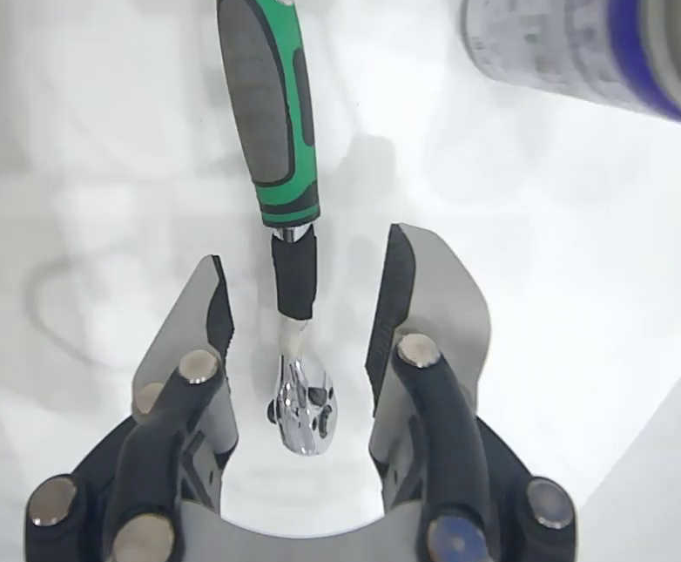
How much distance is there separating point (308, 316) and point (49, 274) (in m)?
0.119

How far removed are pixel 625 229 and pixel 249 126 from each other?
154 millimetres

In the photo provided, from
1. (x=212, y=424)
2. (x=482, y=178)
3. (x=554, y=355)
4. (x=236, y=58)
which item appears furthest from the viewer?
(x=554, y=355)

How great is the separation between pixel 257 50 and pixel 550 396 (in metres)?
0.209

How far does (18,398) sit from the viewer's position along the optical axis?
0.728 ft

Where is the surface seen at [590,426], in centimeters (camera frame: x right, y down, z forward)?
(13.1, 7.8, 23.2)

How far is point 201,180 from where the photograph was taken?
15.9 cm

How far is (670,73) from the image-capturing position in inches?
2.44

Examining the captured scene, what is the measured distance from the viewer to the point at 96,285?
0.185 m

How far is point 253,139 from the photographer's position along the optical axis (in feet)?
0.409

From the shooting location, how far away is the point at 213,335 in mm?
100

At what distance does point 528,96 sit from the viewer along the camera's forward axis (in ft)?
0.474

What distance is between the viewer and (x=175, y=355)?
0.092 metres

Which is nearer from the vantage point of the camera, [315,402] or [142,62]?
[142,62]

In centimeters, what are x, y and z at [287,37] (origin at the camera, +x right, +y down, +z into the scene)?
(-1.5, -6.7, 11.3)

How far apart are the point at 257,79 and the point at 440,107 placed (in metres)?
0.067

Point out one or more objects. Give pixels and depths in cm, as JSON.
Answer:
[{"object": "ratchet wrench", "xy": [266, 86], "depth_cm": 11.6}]

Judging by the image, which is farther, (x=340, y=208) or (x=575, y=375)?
(x=575, y=375)
